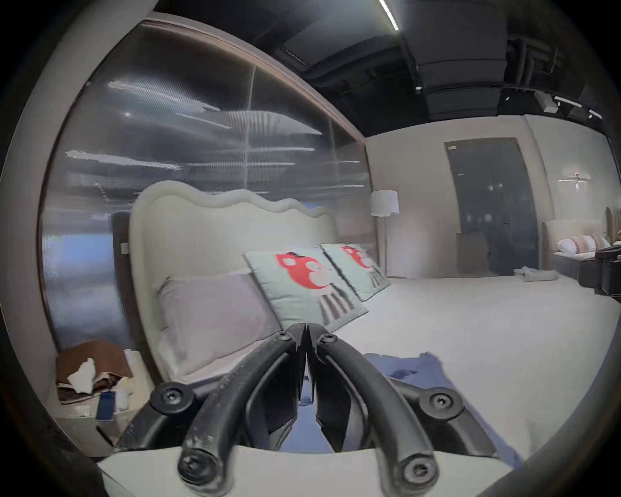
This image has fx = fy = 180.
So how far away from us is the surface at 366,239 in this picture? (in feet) That's 8.2 feet.
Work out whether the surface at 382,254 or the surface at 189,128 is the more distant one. The surface at 382,254.
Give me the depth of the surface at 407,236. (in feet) Depth: 8.6 feet.
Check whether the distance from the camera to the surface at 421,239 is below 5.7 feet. No.
